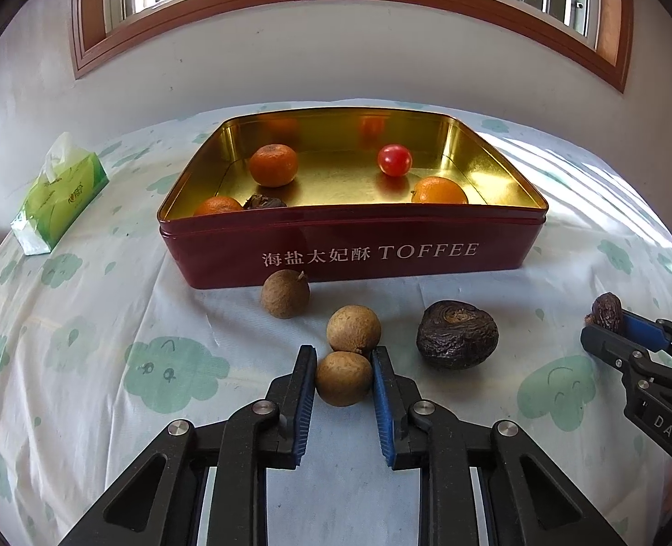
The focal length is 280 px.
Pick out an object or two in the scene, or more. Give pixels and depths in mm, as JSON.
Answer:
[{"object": "brown longan", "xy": [342, 377], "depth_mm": 102}]

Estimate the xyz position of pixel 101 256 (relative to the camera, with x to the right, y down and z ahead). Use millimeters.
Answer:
(-204, -16, 181)

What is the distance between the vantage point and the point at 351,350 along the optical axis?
11.8cm

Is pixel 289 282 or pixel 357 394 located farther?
pixel 289 282

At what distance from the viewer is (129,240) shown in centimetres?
19.2

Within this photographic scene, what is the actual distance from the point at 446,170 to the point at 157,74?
0.69 m

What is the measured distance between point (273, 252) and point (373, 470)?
0.11 m

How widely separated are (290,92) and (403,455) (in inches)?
25.58

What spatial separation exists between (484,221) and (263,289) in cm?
12.3

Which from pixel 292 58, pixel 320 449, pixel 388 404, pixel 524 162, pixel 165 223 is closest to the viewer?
pixel 388 404

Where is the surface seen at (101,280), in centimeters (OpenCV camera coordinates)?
(-18.2, 0.4, 16.2)

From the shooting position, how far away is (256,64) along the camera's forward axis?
464mm

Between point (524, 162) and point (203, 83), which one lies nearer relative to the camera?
point (524, 162)

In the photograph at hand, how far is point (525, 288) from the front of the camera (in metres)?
0.16

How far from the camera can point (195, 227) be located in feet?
0.41

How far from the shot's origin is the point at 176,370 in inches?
4.80

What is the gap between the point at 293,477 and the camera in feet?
0.30

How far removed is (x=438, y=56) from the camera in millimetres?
438
